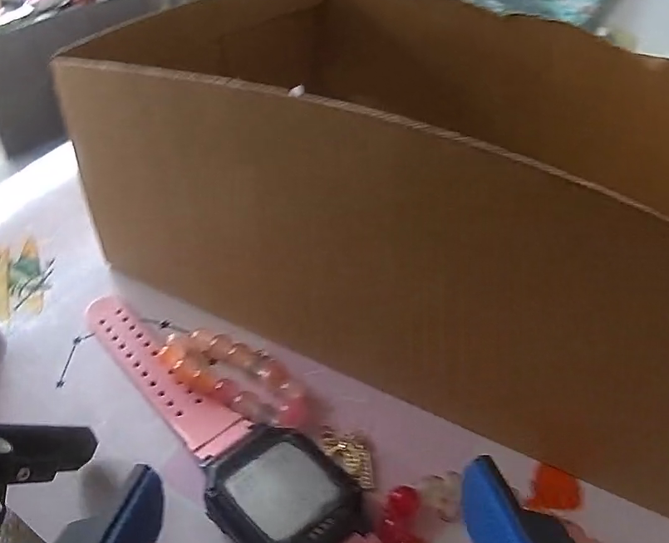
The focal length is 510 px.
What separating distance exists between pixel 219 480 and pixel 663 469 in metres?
0.163

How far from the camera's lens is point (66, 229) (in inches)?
11.20

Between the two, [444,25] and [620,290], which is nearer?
[620,290]

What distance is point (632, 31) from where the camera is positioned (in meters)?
1.613

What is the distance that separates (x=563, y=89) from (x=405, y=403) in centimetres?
25.0

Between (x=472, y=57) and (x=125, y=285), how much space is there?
0.272 m

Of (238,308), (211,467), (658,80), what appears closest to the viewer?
(211,467)

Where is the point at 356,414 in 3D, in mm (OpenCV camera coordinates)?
(9, 57, 200)

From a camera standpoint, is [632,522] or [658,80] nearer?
[632,522]

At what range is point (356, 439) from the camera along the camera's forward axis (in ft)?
0.620

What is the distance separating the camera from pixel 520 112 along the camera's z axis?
340mm

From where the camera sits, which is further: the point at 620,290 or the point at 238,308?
the point at 238,308

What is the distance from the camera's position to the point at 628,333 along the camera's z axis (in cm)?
13.6

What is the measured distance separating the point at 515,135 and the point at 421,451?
10.10 inches

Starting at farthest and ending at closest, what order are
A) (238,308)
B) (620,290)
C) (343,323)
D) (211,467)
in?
1. (238,308)
2. (343,323)
3. (211,467)
4. (620,290)

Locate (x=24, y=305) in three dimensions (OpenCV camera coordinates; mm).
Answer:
(-164, 14, 235)

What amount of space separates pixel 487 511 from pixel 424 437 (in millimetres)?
100

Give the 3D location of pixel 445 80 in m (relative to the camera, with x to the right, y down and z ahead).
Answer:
(0.081, -0.141, 0.352)

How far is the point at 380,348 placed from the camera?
19.4 centimetres

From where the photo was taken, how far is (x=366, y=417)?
0.651 ft

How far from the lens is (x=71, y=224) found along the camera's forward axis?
288 mm

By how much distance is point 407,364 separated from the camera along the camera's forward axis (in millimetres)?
192

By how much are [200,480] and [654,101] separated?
0.350m
